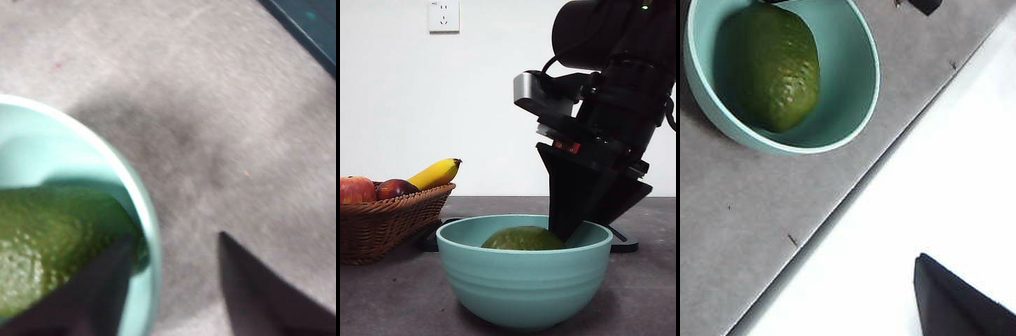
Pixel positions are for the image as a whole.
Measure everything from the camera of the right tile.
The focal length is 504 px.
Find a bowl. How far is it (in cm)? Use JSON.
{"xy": [861, 120], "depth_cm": 28.2}
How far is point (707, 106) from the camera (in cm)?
26.3
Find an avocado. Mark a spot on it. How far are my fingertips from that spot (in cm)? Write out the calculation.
Where the fingertips would meet: at (801, 270), depth: about 12.3 cm
Avocado: at (770, 65), depth: about 27.8 cm
Ahead = object depth - fingertip depth = 27.8 - 12.3 = 15.5 cm
Right of the fingertips: about -1.6 cm
Down from the fingertips: about -7.6 cm
Straight-line distance = sqrt(ahead^2 + right^2 + down^2) = sqrt(15.5^2 + (-1.6)^2 + (-7.6)^2) = 17.3 cm
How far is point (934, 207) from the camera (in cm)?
37.6
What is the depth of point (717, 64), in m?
0.304
